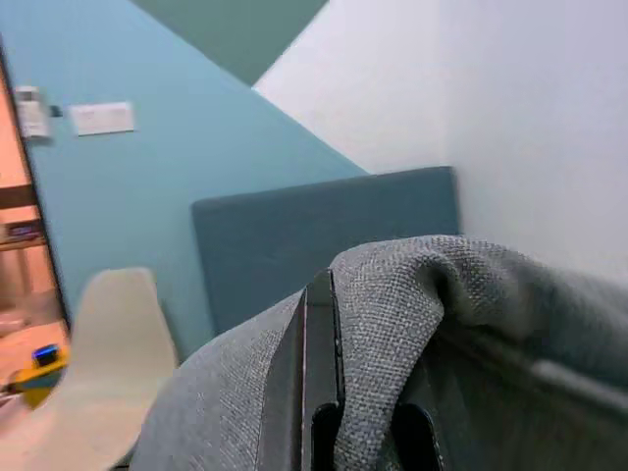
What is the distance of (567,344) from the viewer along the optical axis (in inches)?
3.81

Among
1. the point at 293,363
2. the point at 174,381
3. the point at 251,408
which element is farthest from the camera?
the point at 174,381

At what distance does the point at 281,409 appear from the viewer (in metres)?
0.067

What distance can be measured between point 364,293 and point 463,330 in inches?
1.07

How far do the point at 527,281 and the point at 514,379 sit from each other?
0.024 metres

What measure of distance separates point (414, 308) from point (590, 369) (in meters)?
0.055

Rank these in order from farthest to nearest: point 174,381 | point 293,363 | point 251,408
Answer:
point 174,381
point 251,408
point 293,363

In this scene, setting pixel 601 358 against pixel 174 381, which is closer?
pixel 601 358

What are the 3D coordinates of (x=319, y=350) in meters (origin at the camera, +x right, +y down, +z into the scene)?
(0.001, 0.022, 0.075)

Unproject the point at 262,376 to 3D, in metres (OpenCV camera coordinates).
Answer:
(-0.013, 0.037, 0.101)

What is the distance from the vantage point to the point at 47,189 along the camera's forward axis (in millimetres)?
1027

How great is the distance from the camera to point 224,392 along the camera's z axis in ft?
0.356

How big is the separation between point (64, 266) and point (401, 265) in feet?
3.882

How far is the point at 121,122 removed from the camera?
105.3 centimetres

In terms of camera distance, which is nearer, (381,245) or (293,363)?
(293,363)

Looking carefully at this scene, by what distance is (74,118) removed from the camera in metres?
1.028

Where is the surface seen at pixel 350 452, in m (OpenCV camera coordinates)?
(0.006, 0.036, 0.065)

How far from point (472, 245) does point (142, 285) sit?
1.062 m

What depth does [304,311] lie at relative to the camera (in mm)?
84

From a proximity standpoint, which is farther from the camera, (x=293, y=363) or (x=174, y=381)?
(x=174, y=381)

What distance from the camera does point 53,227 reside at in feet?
3.406

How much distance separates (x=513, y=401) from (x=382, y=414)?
0.157 feet

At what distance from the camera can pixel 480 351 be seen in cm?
9.4
